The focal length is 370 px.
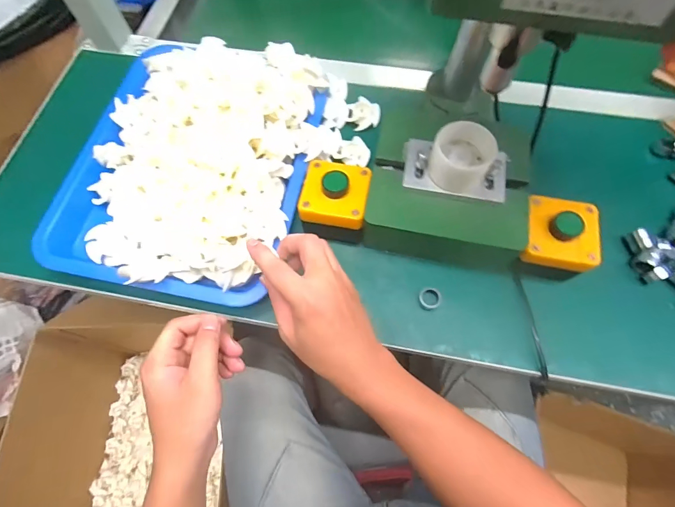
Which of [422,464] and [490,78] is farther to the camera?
[422,464]

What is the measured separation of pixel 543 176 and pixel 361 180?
0.989 ft

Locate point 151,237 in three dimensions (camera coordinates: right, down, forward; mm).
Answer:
(-197, -17, 388)

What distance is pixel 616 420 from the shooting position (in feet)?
2.62

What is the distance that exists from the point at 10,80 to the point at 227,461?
3.310 feet

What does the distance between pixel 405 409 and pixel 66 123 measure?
58.6 cm

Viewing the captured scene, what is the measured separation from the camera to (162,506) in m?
0.28

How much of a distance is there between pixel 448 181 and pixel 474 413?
357 millimetres

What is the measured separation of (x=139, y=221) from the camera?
38.9cm

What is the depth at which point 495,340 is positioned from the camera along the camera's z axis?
36.9 cm

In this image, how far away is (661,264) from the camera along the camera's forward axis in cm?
38.0

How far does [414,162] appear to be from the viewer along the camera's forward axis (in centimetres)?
37.3

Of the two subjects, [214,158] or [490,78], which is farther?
[214,158]

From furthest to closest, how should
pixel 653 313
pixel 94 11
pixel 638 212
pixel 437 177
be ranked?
pixel 94 11
pixel 638 212
pixel 653 313
pixel 437 177

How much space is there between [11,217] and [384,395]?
0.50m

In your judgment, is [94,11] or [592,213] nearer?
[592,213]

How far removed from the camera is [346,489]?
1.610ft

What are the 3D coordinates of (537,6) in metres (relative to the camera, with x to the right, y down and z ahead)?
(0.091, -0.112, 0.166)

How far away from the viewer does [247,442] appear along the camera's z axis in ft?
1.70

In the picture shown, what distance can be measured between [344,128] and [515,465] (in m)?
0.40

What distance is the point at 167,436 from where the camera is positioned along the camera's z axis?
286 millimetres

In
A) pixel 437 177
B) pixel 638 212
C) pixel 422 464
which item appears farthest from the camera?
pixel 638 212

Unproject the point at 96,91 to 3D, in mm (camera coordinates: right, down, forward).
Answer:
(-370, -249, 562)
